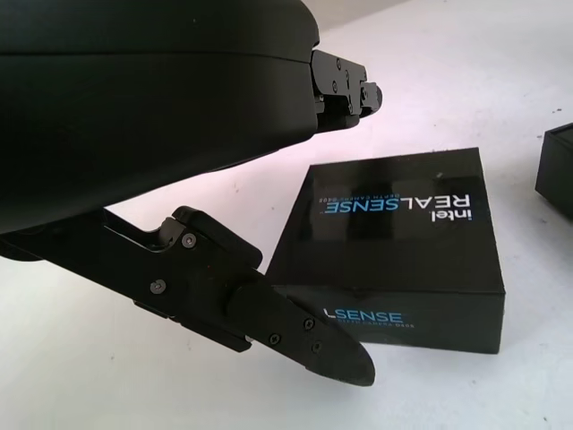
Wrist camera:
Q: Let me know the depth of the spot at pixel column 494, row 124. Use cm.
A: The camera is 23.0 centimetres from the spot at pixel column 494, row 124.
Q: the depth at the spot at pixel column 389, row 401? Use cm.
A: Close to 14.4 centimetres.
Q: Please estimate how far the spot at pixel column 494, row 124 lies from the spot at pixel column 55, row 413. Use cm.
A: Approximately 31.6 centimetres.
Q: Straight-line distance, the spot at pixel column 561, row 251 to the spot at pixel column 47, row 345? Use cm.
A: Looks like 30.0 centimetres.
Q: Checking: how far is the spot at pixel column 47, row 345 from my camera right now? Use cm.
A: The spot at pixel column 47, row 345 sits about 22.5 centimetres away.
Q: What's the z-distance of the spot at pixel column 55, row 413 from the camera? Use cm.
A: The depth is 19.1 centimetres.
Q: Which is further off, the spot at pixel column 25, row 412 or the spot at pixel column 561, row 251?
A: That's the spot at pixel column 25, row 412.
